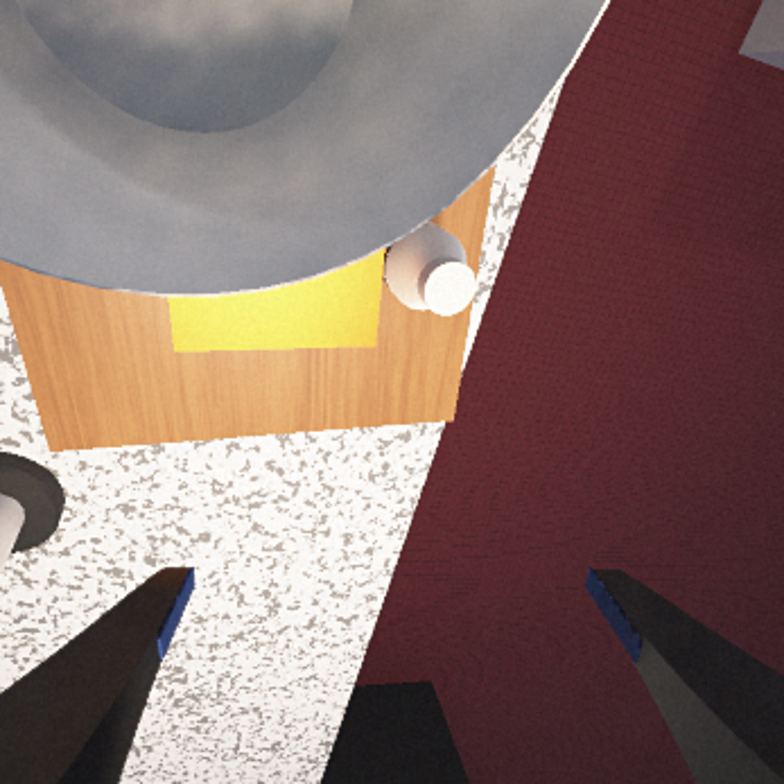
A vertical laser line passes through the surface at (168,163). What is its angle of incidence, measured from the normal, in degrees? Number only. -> 81
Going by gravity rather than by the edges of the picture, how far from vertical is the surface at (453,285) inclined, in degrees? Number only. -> 90
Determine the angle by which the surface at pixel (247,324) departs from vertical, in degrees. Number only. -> 90
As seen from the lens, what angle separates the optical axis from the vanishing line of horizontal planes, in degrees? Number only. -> 57
